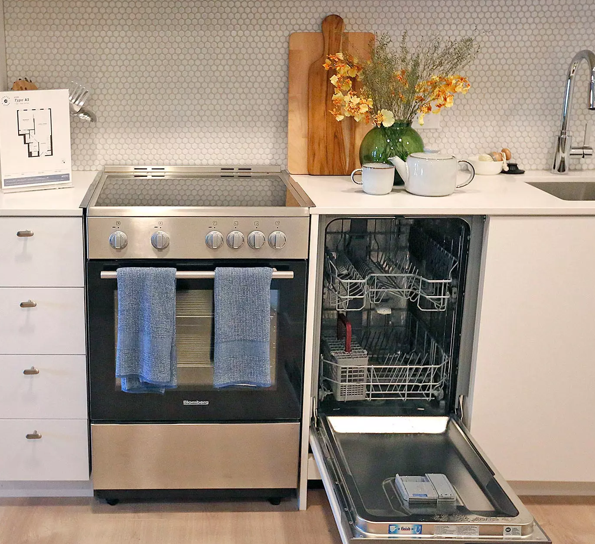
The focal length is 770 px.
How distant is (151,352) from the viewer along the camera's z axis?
2.17m

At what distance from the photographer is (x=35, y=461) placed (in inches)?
93.2

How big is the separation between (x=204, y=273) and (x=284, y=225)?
0.26 m

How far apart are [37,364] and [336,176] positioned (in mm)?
1152

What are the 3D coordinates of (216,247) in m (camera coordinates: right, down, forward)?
(-0.23, -0.07, 2.16)

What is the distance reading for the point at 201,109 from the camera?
8.83 feet

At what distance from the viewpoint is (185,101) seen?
2681 mm

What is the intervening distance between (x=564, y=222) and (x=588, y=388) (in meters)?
0.54

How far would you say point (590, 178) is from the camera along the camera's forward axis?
8.74ft

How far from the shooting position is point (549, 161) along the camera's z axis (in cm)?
280

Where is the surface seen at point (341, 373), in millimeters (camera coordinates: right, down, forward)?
(136, 315, 2394)

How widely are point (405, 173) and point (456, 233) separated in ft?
0.80

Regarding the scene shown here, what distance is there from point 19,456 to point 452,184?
155cm

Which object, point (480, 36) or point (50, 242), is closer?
point (50, 242)

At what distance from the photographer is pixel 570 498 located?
8.25ft

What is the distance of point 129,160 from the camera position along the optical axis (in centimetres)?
272

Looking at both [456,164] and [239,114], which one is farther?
[239,114]

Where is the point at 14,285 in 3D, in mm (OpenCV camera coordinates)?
(-808, 37, 2220)

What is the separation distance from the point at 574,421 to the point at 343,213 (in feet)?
3.25

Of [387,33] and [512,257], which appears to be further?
[387,33]

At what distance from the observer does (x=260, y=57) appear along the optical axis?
2655mm
